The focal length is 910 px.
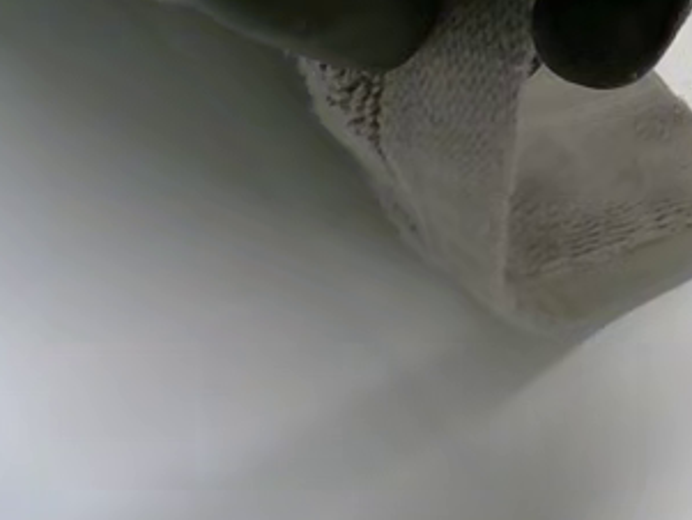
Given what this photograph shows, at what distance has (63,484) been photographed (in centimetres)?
23.7

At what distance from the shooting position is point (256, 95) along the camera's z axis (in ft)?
1.03

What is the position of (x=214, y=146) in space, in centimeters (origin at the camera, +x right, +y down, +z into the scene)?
(-4.1, -3.7, 29.8)

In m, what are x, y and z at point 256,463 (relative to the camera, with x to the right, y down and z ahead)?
(-0.022, 0.052, 0.250)

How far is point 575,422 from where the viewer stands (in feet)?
0.91

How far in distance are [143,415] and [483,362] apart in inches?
3.90

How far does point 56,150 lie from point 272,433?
0.353 feet

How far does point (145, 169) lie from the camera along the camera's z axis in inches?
11.32

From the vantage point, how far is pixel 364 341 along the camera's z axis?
275 millimetres

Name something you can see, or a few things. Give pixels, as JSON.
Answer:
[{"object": "towel", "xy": [513, 136]}]

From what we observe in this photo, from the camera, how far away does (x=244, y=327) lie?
26.8 cm

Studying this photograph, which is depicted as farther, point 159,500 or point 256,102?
point 256,102

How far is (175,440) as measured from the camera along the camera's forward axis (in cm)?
24.8

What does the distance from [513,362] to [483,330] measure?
0.045ft

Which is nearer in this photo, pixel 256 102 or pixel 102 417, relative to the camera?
pixel 102 417

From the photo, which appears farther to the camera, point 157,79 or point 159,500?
point 157,79

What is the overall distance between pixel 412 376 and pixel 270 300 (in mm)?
47

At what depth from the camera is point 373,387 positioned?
0.878 feet
